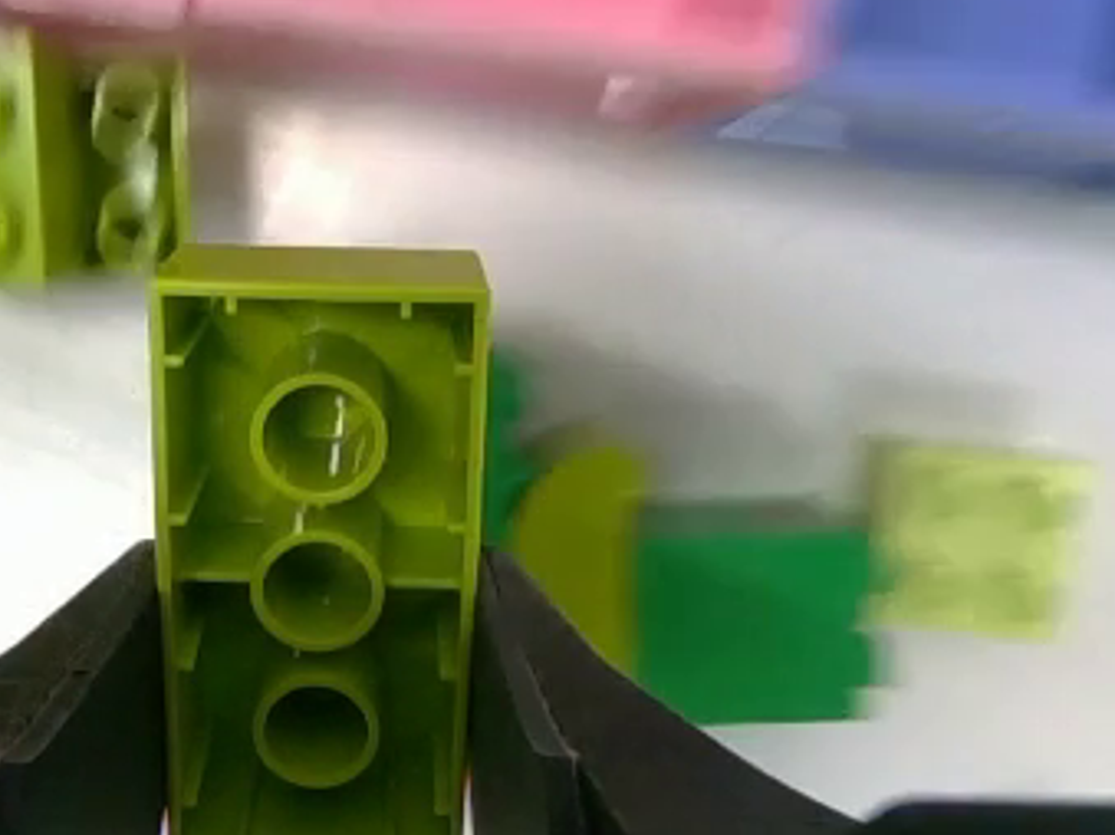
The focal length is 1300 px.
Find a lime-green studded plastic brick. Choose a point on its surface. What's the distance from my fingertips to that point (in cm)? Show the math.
Where the fingertips would meet: at (320, 577), depth ≈ 14.9 cm
Lime-green studded plastic brick: at (317, 373), depth ≈ 12.0 cm
Forward = object depth - fingertip depth = 12.0 - 14.9 = -2.9 cm
Right of the fingertips ≈ 0.1 cm
Down from the fingertips ≈ -2.3 cm
Straight-line distance = √(forward² + right² + down²) = √((-2.9)² + 0.1² + (-2.3)²) = 3.7 cm
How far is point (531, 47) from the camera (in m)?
0.161
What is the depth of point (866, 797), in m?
0.248
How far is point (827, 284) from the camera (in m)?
0.238
